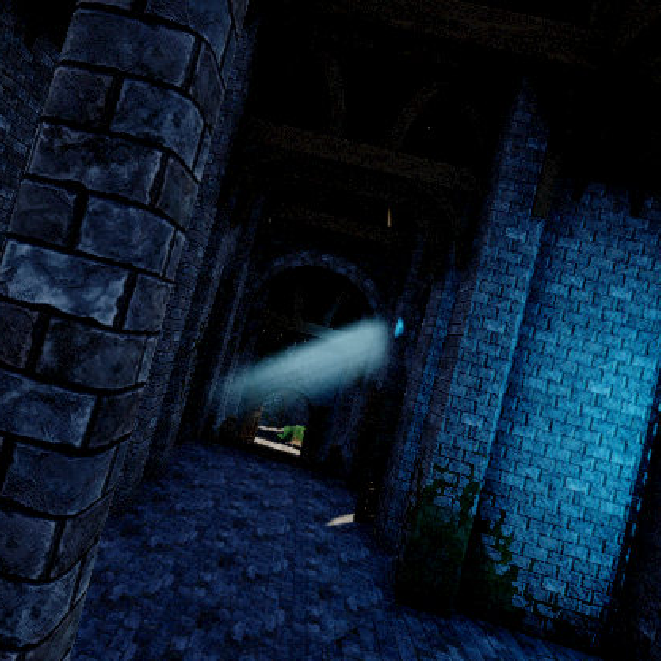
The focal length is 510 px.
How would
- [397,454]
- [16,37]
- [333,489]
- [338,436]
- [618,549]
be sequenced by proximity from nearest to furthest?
[16,37], [618,549], [397,454], [333,489], [338,436]

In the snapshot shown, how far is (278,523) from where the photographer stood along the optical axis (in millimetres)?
9719

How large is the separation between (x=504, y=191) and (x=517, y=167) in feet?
1.43

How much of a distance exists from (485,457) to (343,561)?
3.02 m

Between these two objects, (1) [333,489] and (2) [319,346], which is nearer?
(1) [333,489]

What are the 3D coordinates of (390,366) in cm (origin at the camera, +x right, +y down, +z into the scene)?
(153, 92, 1392)

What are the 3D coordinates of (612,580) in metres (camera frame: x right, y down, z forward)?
(4.21, 3.76, 8.61)

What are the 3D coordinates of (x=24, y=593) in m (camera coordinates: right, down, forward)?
(-0.95, 0.81, 1.53)

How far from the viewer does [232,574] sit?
24.0 ft

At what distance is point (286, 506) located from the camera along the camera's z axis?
425 inches

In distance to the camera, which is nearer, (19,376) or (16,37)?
(19,376)

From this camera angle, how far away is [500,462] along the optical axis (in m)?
8.53

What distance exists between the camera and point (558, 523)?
857 centimetres

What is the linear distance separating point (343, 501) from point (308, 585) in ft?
15.2

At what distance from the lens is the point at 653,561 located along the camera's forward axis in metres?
8.14

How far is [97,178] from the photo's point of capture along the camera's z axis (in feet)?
5.04

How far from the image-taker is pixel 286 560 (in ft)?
27.3

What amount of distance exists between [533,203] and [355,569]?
6.58m

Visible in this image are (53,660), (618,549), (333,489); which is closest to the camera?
(53,660)

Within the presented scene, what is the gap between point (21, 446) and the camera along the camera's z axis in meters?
1.52

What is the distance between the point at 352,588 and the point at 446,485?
2.11 metres

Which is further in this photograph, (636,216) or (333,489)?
(333,489)

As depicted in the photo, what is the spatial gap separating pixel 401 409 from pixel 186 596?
5.80m
